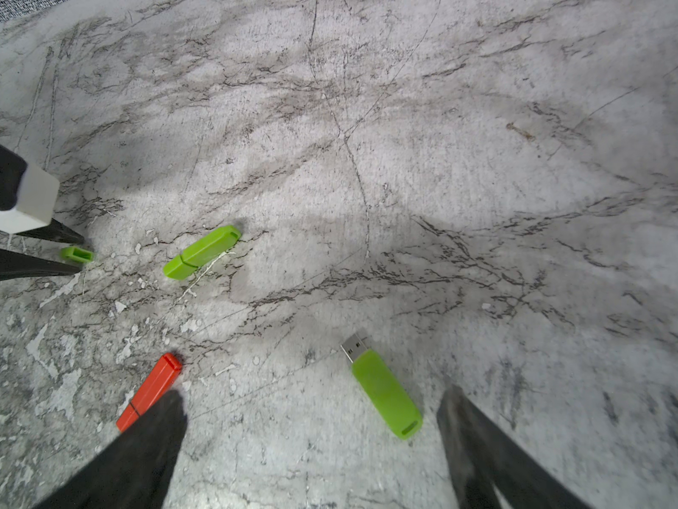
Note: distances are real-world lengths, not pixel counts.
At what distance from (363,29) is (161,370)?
0.316 metres

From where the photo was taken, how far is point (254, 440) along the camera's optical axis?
0.593ft

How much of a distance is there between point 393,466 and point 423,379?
4.7 centimetres

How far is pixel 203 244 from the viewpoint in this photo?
8.16 inches

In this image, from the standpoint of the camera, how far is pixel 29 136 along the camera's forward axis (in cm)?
31.9

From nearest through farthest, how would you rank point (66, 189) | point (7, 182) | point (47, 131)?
point (7, 182) → point (66, 189) → point (47, 131)

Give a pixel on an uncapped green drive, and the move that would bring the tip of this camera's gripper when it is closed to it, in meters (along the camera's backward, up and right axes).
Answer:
(384, 392), offset (-0.072, -0.025, 0.034)

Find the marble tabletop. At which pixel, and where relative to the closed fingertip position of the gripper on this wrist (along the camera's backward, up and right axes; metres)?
(444, 154), offset (-0.115, 0.116, 0.083)

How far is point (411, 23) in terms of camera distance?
0.822 ft

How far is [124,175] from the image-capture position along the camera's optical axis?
0.881 feet

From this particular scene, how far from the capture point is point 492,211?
0.194 metres

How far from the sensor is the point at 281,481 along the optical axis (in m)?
0.172

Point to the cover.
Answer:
(126,417)

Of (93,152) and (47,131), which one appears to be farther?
(47,131)

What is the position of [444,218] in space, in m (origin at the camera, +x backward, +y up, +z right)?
(-0.199, 0.023, 0.070)

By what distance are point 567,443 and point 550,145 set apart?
16.3 centimetres

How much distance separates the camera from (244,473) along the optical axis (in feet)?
0.579

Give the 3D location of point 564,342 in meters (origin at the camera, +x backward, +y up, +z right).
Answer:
(-0.168, -0.044, 0.121)

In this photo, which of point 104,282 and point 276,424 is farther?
point 104,282

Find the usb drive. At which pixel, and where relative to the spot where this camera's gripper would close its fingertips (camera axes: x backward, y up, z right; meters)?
[154,383], offset (-0.098, -0.038, -0.124)

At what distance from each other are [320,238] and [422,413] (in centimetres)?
12.2
